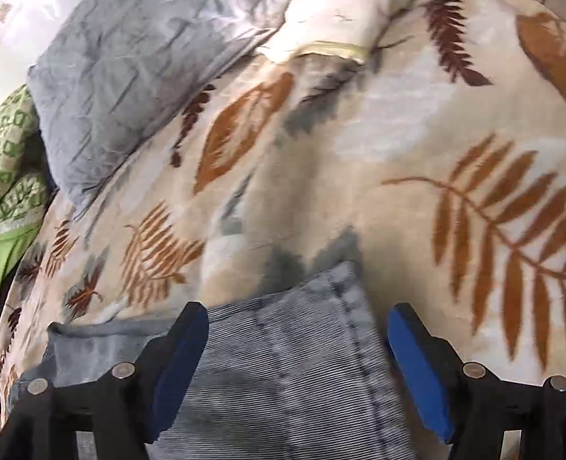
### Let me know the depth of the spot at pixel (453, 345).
The estimated depth of the spot at pixel (453, 345) from the camera is 14.2 centimetres.

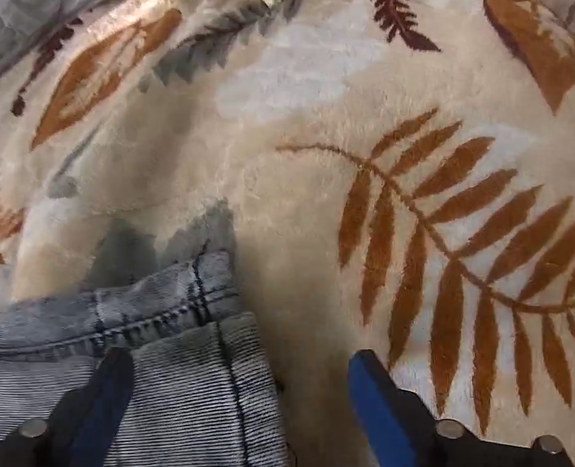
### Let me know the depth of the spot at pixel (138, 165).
The estimated depth of the spot at pixel (138, 165) from the camera is 18.5 centimetres.

